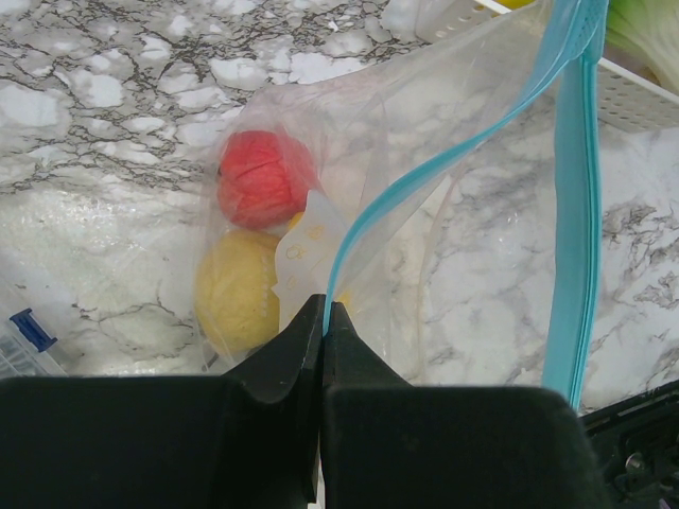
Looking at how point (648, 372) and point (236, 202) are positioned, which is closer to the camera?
point (236, 202)

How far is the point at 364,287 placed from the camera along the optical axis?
346mm

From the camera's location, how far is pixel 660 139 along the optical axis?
0.443 metres

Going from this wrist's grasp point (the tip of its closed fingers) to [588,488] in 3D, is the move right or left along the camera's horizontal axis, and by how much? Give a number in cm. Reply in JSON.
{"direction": "right", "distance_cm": 2.3}

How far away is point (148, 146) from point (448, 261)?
0.845 feet

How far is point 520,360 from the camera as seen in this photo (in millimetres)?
409

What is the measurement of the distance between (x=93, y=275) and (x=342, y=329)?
9.55 inches

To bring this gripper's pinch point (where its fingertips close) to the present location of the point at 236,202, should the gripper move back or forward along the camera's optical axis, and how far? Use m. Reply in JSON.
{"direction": "forward", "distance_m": 0.120}

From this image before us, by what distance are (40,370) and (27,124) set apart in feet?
0.508

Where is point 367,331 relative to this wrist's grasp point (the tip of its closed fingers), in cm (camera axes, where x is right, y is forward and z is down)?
(2.8, 20.2, 4.2)

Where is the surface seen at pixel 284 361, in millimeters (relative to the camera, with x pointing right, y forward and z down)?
(-12, 88, 21)

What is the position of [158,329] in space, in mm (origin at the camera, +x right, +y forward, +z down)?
(-133, 299, 50)

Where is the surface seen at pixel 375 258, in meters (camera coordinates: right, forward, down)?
(0.027, 0.348, -0.001)

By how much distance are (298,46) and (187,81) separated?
3.42 inches

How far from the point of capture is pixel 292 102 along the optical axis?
315mm

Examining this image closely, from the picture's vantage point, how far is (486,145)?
14.70 inches

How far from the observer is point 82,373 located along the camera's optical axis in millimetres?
286

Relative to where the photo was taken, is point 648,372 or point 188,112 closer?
point 188,112

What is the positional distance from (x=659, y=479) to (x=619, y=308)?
0.220 m

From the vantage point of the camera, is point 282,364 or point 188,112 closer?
point 282,364

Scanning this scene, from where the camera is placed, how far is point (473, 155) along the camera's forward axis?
370 millimetres

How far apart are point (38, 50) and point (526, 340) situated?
1.500 feet

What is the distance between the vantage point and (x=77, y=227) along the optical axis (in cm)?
27.7

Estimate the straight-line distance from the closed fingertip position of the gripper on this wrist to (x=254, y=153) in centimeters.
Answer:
15.3

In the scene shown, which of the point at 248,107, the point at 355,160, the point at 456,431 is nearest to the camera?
the point at 456,431

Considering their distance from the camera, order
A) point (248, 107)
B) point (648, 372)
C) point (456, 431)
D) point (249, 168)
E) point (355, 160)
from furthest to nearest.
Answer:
point (648, 372)
point (355, 160)
point (248, 107)
point (249, 168)
point (456, 431)

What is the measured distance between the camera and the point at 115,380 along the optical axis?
33mm
